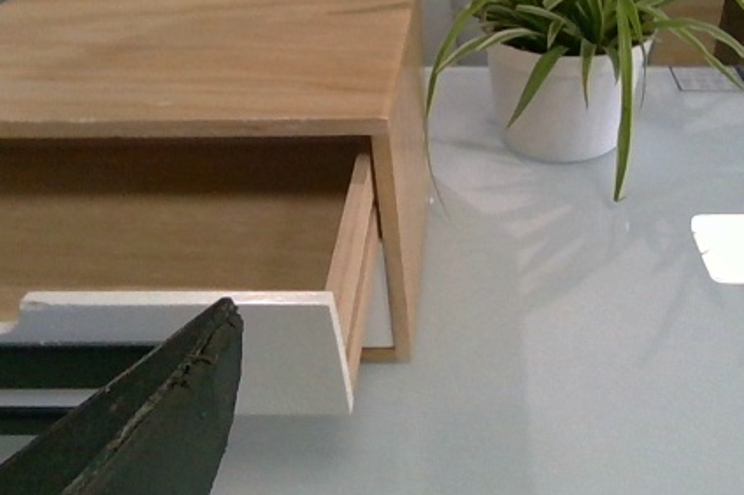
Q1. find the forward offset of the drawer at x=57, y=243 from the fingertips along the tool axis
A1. 291 mm

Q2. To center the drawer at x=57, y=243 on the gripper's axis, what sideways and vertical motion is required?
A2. left by 279 mm; down by 195 mm

